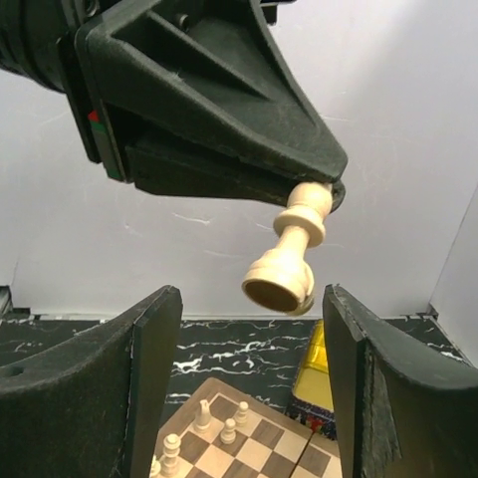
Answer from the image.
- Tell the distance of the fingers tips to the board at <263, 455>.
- About 37.3 cm
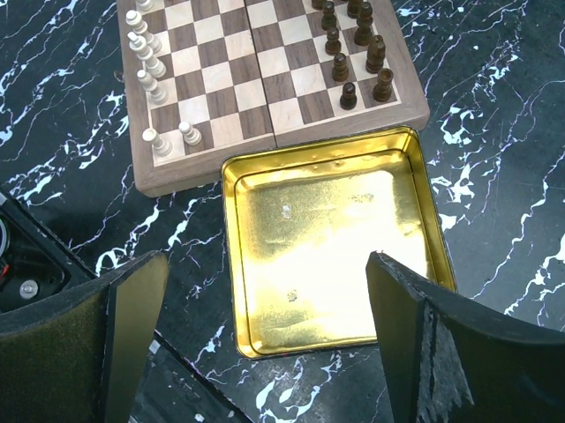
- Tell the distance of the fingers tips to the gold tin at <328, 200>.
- About 21.9 cm
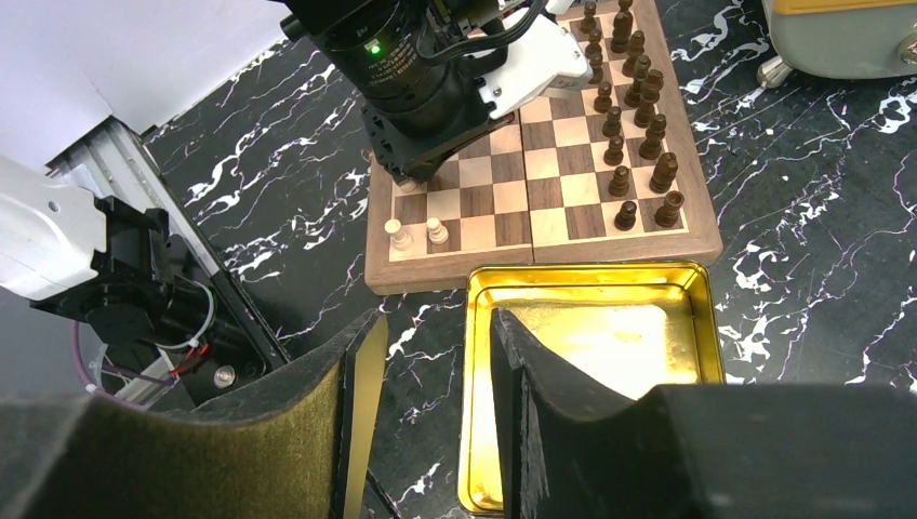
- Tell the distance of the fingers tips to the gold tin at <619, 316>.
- About 25.6 cm
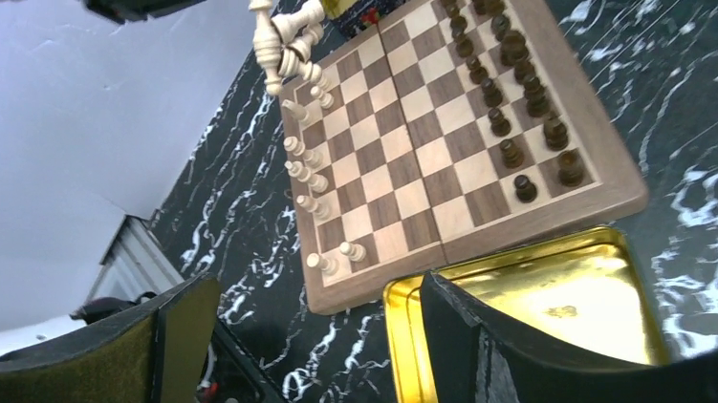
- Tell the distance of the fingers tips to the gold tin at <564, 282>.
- About 23.3 cm
